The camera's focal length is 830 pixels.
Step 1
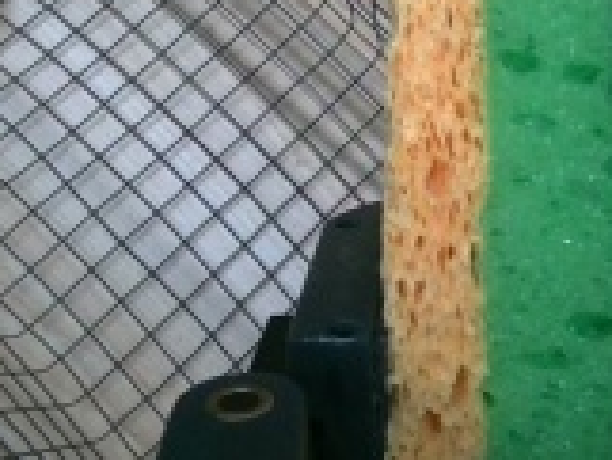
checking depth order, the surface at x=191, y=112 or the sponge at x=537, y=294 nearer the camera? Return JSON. {"value": "sponge at x=537, y=294"}
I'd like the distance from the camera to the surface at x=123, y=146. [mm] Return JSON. {"value_mm": 277}
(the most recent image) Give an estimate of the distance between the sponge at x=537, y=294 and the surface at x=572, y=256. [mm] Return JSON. {"value_mm": 5}
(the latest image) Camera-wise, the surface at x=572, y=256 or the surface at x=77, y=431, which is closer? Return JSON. {"value": "surface at x=572, y=256"}
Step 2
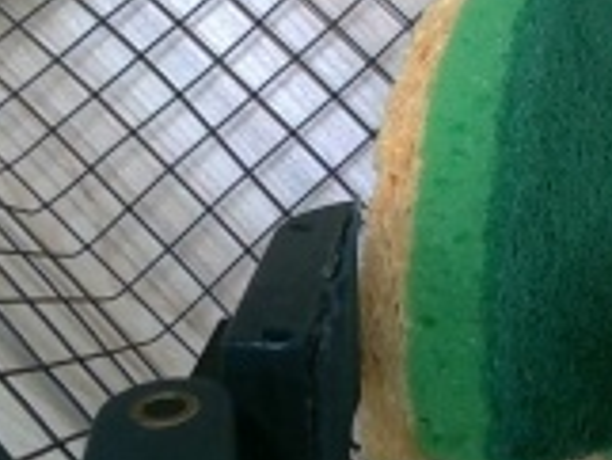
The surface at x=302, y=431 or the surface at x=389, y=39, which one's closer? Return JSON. {"value": "surface at x=302, y=431"}
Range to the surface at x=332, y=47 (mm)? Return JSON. {"value_mm": 198}
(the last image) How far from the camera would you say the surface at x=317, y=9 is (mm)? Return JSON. {"value_mm": 199}
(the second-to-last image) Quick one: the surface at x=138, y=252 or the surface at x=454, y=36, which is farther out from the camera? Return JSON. {"value": "surface at x=138, y=252"}
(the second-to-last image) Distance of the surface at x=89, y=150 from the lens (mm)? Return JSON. {"value_mm": 276}
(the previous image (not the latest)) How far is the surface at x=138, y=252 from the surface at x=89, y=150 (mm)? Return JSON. {"value_mm": 37}
